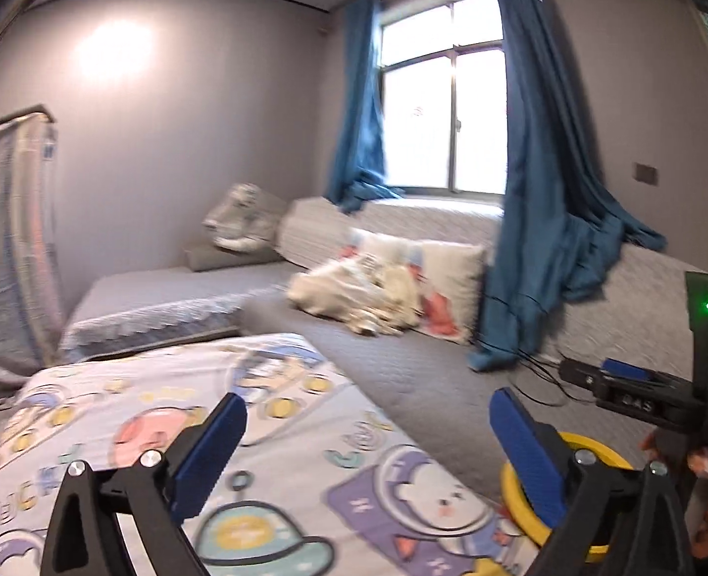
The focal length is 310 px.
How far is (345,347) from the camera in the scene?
948 mm

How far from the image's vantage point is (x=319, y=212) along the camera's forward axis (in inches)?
82.45

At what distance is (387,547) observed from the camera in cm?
21.7

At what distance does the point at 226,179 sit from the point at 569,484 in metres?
2.52

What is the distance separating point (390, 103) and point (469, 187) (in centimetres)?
96.5

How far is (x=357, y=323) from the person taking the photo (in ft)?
3.54

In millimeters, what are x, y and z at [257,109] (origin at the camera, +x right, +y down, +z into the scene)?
(-808, -1488, 2133)

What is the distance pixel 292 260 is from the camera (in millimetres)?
2210

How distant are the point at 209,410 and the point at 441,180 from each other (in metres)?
1.85

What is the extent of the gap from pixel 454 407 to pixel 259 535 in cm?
54.2

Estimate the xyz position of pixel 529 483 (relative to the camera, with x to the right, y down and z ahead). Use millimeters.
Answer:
(58, 64, 73)

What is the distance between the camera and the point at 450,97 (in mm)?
1642

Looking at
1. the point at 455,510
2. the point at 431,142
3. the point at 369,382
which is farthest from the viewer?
the point at 431,142

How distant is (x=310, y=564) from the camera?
196mm

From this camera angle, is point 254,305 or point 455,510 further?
point 254,305

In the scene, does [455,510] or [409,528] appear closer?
[409,528]

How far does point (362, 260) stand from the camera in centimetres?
127.0

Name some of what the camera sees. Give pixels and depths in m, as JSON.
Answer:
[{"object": "cartoon-print quilt", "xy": [278, 468], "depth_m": 0.325}]
